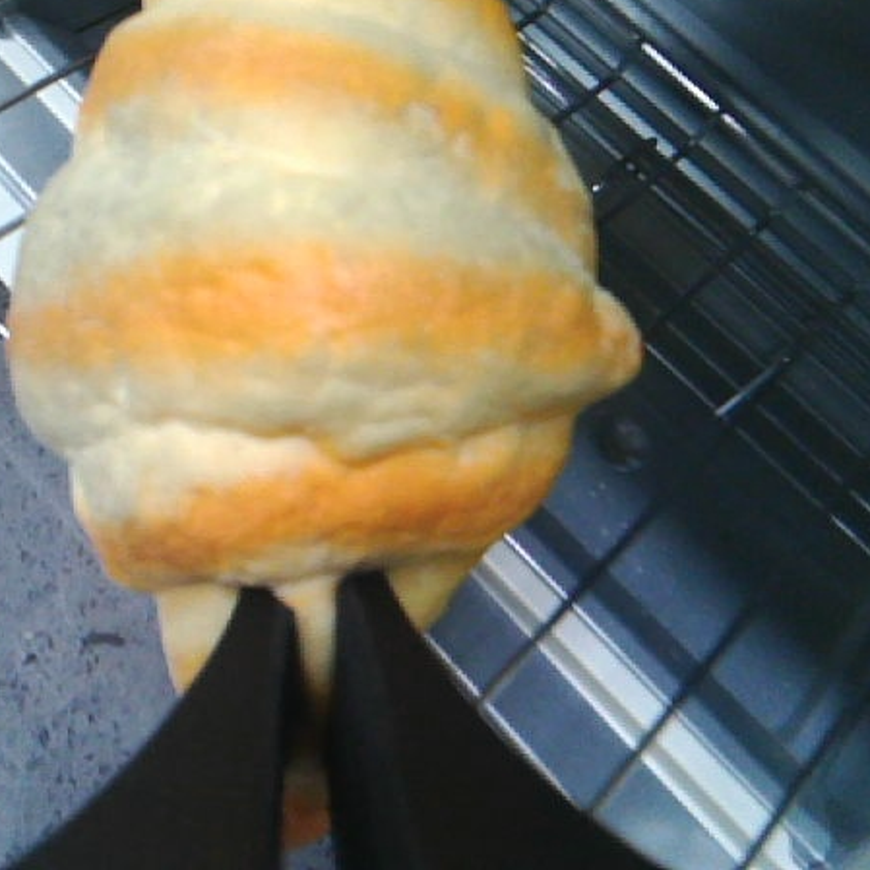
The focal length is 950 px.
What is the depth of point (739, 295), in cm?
27.4
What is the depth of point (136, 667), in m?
0.220
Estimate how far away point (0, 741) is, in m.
0.206
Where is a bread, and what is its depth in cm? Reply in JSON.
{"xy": [318, 328], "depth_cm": 10.4}
